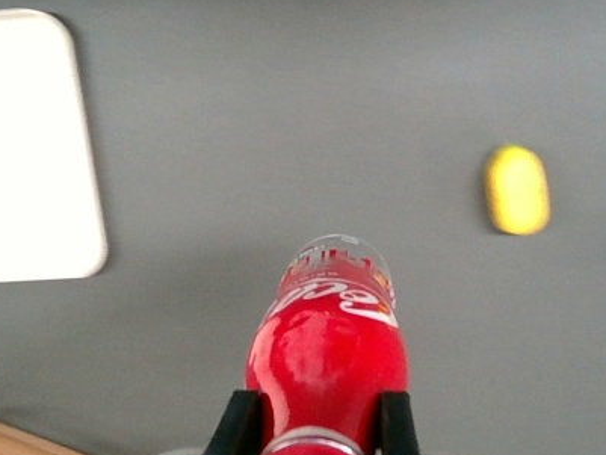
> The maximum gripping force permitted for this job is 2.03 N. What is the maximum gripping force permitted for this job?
The maximum permitted gripping force is 2.03 N.
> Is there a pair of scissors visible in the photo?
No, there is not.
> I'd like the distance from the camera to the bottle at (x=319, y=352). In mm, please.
145 mm
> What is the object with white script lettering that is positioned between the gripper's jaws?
It is a Coca-Cola bottle.
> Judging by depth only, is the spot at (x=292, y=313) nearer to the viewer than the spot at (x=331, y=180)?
yep
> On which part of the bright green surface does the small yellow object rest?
The surface is grey, not green.
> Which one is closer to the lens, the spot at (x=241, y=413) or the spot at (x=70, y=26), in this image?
the spot at (x=241, y=413)
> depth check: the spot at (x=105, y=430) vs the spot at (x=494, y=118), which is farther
the spot at (x=105, y=430)
